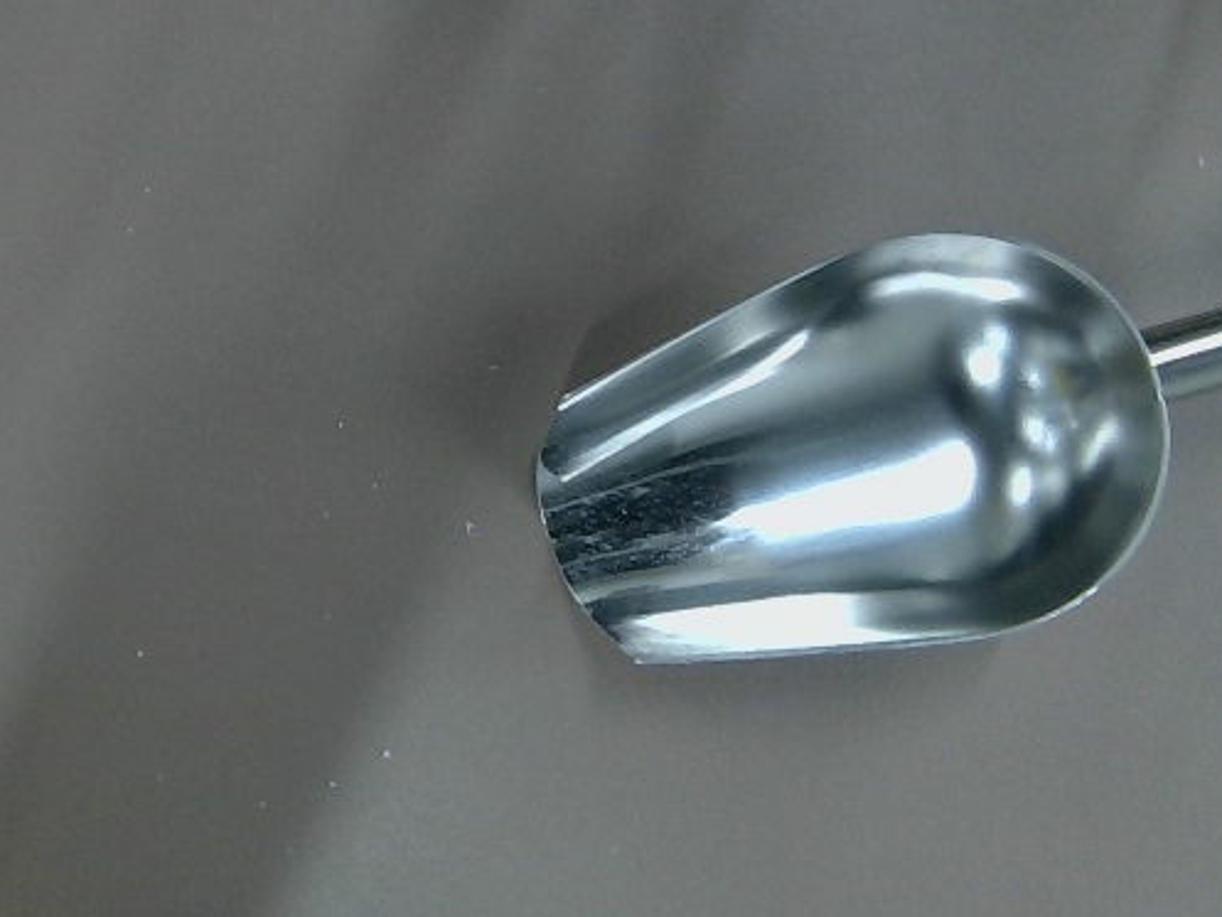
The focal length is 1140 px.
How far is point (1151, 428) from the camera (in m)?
0.263
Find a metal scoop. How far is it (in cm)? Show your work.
Location: (906, 448)
Opposite edges: (539, 467), (1167, 421)
Apparent size = sqrt((1167 - 539)**2 + (467 - 421)**2) = 630 px
Actual size ~ 14.8 cm
Distance from the camera = focal length * actual size / apparent size = 1140 * 14.8 / 630 = 26.8 cm
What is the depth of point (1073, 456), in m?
0.271
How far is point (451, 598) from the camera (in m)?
0.295
